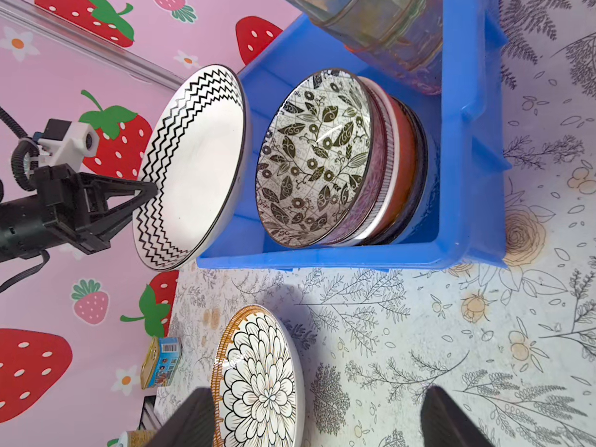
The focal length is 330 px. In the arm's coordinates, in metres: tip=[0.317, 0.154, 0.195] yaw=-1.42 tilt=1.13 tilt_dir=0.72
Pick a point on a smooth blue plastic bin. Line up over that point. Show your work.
Smooth blue plastic bin: pixel (460, 233)
Going straight down, the gripper lands at: (534, 385)
Gap right in the picture ≈ 0.013 m (measured in the arm's xy plane; from this camera angle, the point appears left of the landing spot)
Gap up in the picture ≈ 0.068 m
Picture right, in the arm's axes = (cos(yaw), sin(yaw)) = (cos(-1.42), sin(-1.42)) = (0.150, -0.989)
Picture up, in the arm's axes = (-sin(yaw), cos(yaw)) = (0.989, 0.150)
Move = gap right × picture right + gap up × picture up = 0.013 × (0.150, -0.989) + 0.068 × (0.989, 0.150) = (0.069, -0.003) m
Target = tip + move = (0.317, 0.154) + (0.069, -0.003) = (0.386, 0.151) m
Length of the move = √(0.069² + (-0.003)²) = 0.069 m
Already lined up (within 0.02 m)? 0.069 ≥ 0.02, so no
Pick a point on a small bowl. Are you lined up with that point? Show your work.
Small bowl: pixel (315, 157)
Going straight down, the gripper lands at: (534, 385)
Gap right in the picture ≈ -0.102 m
Gap up in the picture ≈ 0.170 m
Picture right, in the arm's axes = (cos(yaw), sin(yaw)) = (cos(-1.42), sin(-1.42)) = (0.150, -0.989)
Picture up, in the arm's axes = (-sin(yaw), cos(yaw)) = (0.989, 0.150)
Move = gap right × picture right + gap up × picture up = -0.102 × (0.150, -0.989) + 0.170 × (0.989, 0.150) = (0.153, 0.126) m
Target = tip + move = (0.317, 0.154) + (0.153, 0.126) = (0.470, 0.280) m
Length of the move = √(0.153² + 0.126²) = 0.198 m
Lined up (within 0.02 m)? 0.198 ≥ 0.02, so no
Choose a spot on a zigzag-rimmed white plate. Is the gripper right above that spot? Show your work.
Zigzag-rimmed white plate: pixel (201, 138)
Going straight down, the gripper lands at: (534, 385)
Gap right in the picture ≈ -0.249 m
Gap up in the picture ≈ 0.247 m
Picture right, in the arm's axes = (cos(yaw), sin(yaw)) = (cos(-1.42), sin(-1.42)) = (0.150, -0.989)
Picture up, in the arm's axes = (-sin(yaw), cos(yaw)) = (0.989, 0.150)
Move = gap right × picture right + gap up × picture up = -0.249 × (0.150, -0.989) + 0.247 × (0.989, 0.150) = (0.207, 0.283) m
Target = tip + move = (0.317, 0.154) + (0.207, 0.283) = (0.524, 0.437) m
Length of the move = √(0.207² + 0.283²) = 0.351 m
Lined up (within 0.02 m)? 0.351 ≥ 0.02, so no
